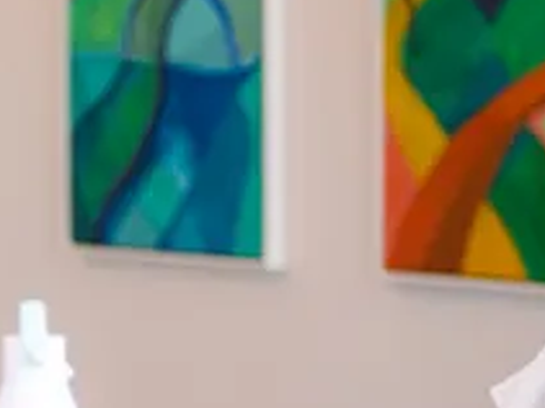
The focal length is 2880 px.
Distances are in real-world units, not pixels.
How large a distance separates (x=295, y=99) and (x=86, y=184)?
0.86 meters

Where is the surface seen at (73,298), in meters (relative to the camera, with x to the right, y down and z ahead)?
(-0.53, 0.25, 7.76)

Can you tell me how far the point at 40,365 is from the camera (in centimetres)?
200

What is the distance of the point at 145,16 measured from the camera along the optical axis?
7353 millimetres

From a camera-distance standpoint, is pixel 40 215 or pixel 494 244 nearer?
pixel 494 244

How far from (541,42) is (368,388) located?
3.26ft

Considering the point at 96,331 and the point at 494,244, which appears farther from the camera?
the point at 96,331

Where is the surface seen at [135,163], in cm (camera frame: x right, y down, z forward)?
(-35, -10, 742)

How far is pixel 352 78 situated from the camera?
6791 mm

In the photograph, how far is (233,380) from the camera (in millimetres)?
7208

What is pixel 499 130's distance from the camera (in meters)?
6.39

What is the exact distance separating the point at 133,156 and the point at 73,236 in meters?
0.37

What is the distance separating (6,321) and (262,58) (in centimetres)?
137

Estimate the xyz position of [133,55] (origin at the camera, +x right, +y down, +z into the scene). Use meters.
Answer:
(-0.36, -0.38, 7.40)

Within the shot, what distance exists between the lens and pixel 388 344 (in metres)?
6.71

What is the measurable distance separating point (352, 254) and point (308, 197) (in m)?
0.22

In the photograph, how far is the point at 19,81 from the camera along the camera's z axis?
25.9 feet

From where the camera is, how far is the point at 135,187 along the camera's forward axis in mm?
7419

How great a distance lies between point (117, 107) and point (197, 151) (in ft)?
1.13

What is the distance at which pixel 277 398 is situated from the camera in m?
7.06
